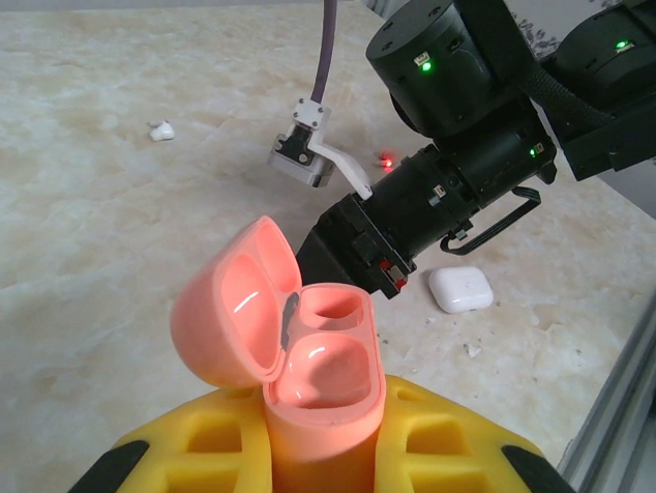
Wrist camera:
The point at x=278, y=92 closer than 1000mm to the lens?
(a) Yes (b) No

a

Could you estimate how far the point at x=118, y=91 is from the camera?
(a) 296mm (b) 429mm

b

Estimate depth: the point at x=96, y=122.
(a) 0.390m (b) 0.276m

a

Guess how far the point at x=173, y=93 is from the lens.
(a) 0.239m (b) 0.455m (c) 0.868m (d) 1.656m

b

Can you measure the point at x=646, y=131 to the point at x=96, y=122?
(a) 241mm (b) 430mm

b

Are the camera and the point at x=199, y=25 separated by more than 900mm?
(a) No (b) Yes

a

